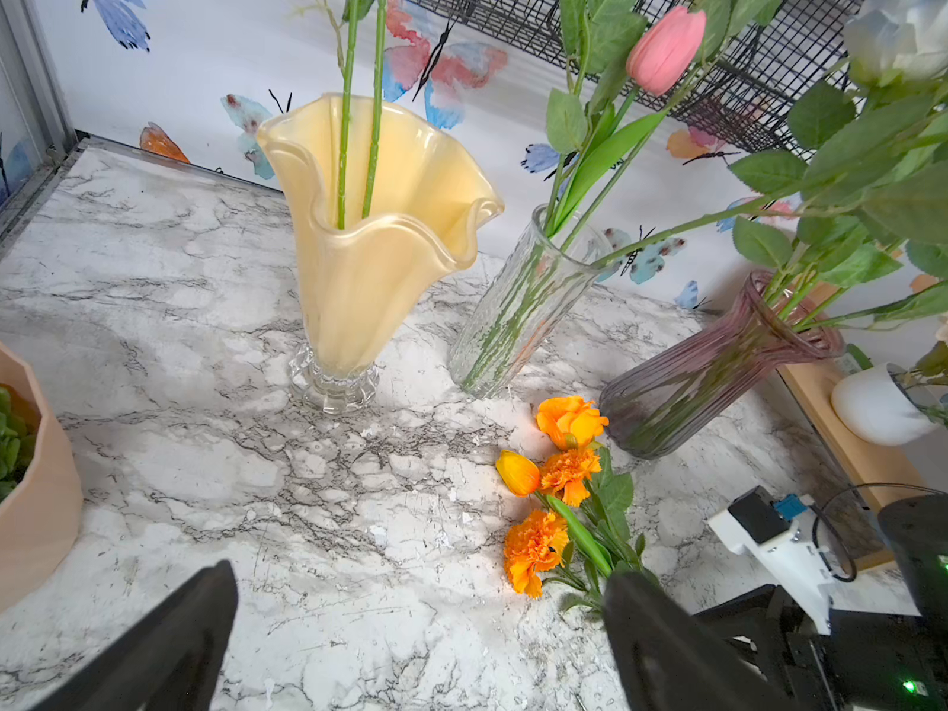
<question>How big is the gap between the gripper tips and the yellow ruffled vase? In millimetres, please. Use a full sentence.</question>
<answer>From the end effector fingertips to the yellow ruffled vase it is 166 millimetres.</answer>
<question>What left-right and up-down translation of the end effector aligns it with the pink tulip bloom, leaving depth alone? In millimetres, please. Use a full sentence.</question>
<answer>The lateral and vertical move bringing the gripper in line with the pink tulip bloom is 159 millimetres right and 139 millimetres up.</answer>
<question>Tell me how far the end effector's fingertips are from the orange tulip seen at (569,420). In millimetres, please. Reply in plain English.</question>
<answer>Distance from the fingertips to the orange tulip seen at (569,420): 369 millimetres.</answer>
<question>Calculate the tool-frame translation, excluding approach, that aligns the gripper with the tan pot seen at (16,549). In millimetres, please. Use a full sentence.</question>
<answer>The alignment correction needed for the tan pot seen at (16,549) in the gripper's frame is 204 millimetres left and 82 millimetres down.</answer>
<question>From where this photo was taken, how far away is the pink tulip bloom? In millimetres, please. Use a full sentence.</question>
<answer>The camera sees the pink tulip bloom at a depth of 258 millimetres.</answer>
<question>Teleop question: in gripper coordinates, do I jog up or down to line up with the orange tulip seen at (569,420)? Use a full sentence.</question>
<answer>In the gripper's frame, pointing straight at the orange tulip seen at (569,420) requires the gripper to move down.</answer>
